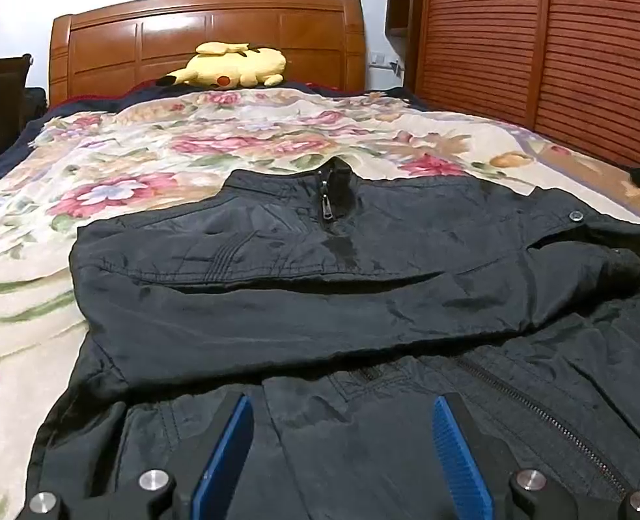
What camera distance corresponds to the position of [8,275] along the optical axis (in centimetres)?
32.9

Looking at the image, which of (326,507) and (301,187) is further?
(301,187)

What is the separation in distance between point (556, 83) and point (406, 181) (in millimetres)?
732

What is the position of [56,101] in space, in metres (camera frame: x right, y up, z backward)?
(-1.131, 0.703, -1.348)

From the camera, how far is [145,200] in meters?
0.508

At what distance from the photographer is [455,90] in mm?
1313

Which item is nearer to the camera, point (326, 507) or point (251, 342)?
point (326, 507)

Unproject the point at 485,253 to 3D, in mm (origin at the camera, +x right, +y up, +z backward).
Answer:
(160, 9, -366)

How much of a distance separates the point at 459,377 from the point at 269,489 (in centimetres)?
12.4

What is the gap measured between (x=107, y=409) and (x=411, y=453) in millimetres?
157

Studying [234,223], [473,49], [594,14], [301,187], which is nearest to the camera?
[234,223]

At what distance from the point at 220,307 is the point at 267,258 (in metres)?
0.060

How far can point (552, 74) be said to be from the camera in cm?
87.5

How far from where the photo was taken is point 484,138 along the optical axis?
2.515 ft

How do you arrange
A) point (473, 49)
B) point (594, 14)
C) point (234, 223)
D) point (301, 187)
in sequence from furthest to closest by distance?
point (473, 49) > point (594, 14) > point (301, 187) > point (234, 223)

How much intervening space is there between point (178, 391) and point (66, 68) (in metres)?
1.770

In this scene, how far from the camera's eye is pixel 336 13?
5.377 feet

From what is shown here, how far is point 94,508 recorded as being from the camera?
63 millimetres

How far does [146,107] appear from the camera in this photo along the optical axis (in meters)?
1.243

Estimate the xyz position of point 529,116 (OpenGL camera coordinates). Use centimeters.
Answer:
(59.2, 43.0, -99.0)

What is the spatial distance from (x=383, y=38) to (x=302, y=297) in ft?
6.428

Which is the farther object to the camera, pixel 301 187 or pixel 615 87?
pixel 615 87

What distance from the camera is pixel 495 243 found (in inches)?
14.93
